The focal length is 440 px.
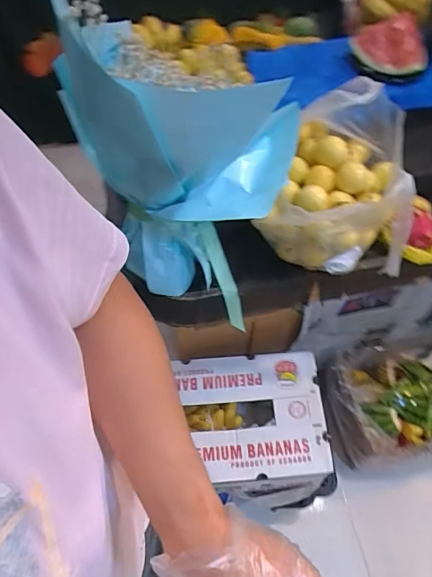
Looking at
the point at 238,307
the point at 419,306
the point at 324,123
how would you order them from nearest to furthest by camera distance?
the point at 324,123 → the point at 238,307 → the point at 419,306

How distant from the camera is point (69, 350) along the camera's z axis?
0.920ft

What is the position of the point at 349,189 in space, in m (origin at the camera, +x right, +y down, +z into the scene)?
(0.225, -0.166, 0.738)

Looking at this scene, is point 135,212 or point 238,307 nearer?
point 135,212

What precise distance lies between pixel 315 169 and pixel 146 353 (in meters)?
0.479

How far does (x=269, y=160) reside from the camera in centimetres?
58.2

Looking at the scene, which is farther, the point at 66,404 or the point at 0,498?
the point at 66,404

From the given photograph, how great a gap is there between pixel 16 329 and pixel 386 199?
561mm

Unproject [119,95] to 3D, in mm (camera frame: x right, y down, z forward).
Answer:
(-94, -186, 424)

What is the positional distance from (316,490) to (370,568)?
42.1cm

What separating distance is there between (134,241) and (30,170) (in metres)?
0.493

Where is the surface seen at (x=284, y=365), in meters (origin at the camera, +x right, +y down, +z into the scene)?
(0.176, 0.198, 1.113)

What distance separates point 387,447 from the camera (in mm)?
1256

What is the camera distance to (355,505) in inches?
54.28

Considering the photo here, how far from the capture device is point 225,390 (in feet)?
3.523

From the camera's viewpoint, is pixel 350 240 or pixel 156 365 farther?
pixel 350 240

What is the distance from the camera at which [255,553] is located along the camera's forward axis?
0.286 m

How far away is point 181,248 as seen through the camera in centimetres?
72.1

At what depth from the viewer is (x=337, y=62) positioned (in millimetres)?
853

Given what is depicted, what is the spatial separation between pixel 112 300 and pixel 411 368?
4.298 feet

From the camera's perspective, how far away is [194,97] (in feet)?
1.316

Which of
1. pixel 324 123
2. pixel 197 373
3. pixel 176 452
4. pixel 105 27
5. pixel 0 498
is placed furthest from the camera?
pixel 197 373

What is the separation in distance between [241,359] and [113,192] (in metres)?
0.590
